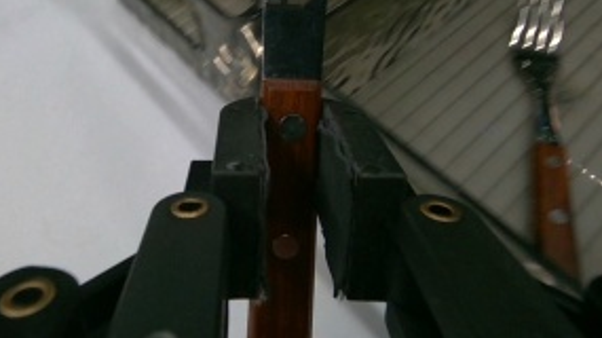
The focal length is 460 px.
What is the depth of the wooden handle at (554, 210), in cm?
18.2
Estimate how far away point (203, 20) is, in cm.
20.7
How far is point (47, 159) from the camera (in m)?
0.245
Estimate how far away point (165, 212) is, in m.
0.070
